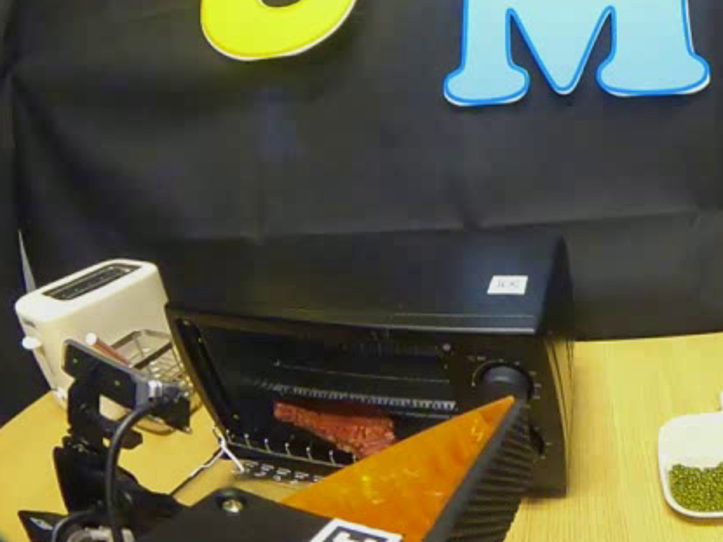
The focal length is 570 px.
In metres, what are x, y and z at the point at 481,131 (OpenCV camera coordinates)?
(0.145, -0.194, 0.666)

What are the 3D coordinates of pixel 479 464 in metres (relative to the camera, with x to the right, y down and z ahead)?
(0.022, 0.049, 0.120)

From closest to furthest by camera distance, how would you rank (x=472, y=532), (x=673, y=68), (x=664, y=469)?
(x=472, y=532)
(x=664, y=469)
(x=673, y=68)

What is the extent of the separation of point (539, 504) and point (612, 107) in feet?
1.675

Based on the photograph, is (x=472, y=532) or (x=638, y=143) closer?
(x=472, y=532)

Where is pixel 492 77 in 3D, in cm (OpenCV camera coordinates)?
(15.0, -26.8, 64.3)

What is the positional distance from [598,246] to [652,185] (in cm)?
11.1

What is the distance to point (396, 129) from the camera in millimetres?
706

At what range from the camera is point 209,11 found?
76.7 cm

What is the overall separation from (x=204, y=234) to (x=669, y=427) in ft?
2.295

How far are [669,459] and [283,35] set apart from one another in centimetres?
72.7

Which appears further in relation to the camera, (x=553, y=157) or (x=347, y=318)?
(x=553, y=157)

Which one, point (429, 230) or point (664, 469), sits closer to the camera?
point (664, 469)

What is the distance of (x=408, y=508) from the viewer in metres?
0.105

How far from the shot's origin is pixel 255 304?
0.441 meters

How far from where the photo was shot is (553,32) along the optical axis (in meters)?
0.599

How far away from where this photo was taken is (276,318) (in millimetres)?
414

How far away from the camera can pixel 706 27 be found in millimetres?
526

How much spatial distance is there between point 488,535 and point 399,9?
0.707 meters

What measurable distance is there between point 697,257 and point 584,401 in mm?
270

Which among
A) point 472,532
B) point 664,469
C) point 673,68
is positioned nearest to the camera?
point 472,532

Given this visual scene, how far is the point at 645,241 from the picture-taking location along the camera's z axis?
62.4 centimetres

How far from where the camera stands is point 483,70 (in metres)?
0.645
